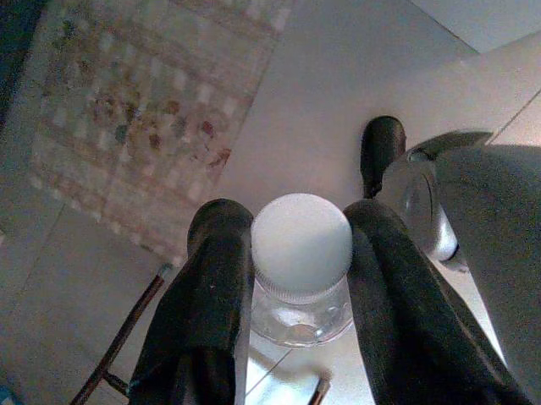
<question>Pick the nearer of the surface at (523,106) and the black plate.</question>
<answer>no black plate visible</answer>
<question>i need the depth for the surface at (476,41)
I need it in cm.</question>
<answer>49</answer>
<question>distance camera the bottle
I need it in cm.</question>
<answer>8</answer>
